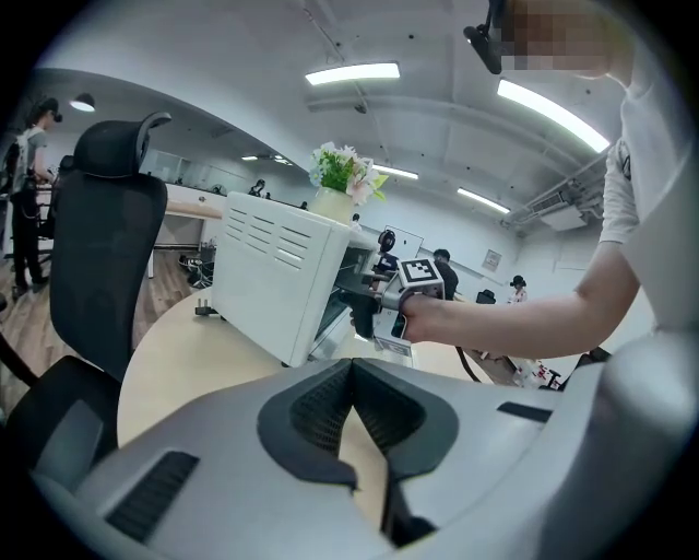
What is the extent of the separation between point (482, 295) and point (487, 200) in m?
2.393

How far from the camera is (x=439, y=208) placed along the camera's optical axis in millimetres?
4195

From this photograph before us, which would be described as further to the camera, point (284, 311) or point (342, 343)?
point (342, 343)

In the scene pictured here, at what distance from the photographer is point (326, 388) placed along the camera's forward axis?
0.078 metres

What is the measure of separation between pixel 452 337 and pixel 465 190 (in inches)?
156.13

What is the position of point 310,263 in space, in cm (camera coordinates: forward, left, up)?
(21.7, 5.3, 2.3)

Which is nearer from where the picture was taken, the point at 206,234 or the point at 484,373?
the point at 484,373

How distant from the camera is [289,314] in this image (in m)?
0.241

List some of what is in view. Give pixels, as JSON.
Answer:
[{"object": "black office chair", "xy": [99, 253]}]

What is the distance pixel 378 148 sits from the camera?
11.071 feet

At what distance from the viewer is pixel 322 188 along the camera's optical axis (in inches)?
14.00

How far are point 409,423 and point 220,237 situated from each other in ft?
1.243

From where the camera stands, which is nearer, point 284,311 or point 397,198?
point 284,311

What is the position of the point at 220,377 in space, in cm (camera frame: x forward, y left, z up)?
(19.8, 20.7, -15.6)

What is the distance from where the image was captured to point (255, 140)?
2.207 m

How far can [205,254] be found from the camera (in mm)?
1841

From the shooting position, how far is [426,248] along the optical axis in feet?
14.655

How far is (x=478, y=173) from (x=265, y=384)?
4.444 meters
